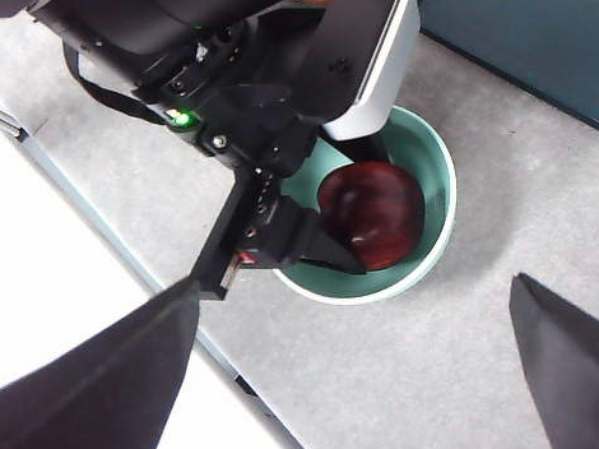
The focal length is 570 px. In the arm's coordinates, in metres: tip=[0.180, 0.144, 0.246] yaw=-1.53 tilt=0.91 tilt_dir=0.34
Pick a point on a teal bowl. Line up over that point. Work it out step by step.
Teal bowl: pixel (416, 148)
Going straight down, the gripper lands at: (498, 397)
Offset right in the image ~ -0.030 m
Offset up in the image ~ 0.139 m
Image right, in the arm's axes = (cos(yaw), sin(yaw)) = (cos(-1.53), sin(-1.53)) = (0.041, -0.999)
Image up, in the arm's axes = (-sin(yaw), cos(yaw)) = (0.999, 0.041)
Move = offset right * image right + offset up * image up = -0.030 * (0.041, -0.999) + 0.139 * (0.999, 0.041) = (0.138, 0.036) m
Target = tip + move = (0.180, 0.144) + (0.138, 0.036) = (0.318, 0.180) m
Distance to move = sqrt(0.138**2 + 0.036**2) = 0.143 m
Lined up already (within 0.02 m)? 0.143 >= 0.02, so no
